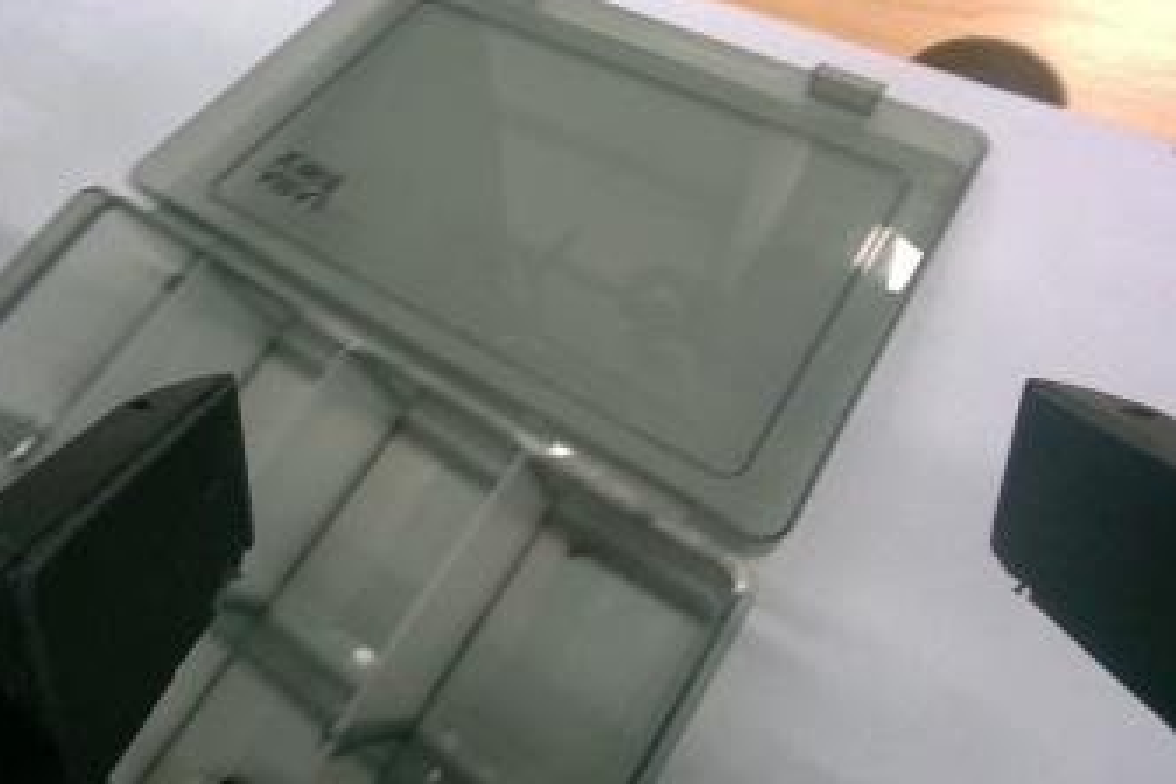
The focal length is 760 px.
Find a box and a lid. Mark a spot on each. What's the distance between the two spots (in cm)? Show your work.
Box: pixel (530, 232), depth ≈ 22.3 cm
Lid: pixel (617, 215), depth ≈ 22.2 cm
Offset across the image ≈ 2.6 cm
Depth offset = 22.3 - 22.2 = 0.1 cm
Distance = √(offset across the image² + depth offset²) = √(2.6² + 0.1²) = 2.6 cm
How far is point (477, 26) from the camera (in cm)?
25.9
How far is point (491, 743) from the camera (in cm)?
16.9
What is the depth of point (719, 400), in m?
0.195
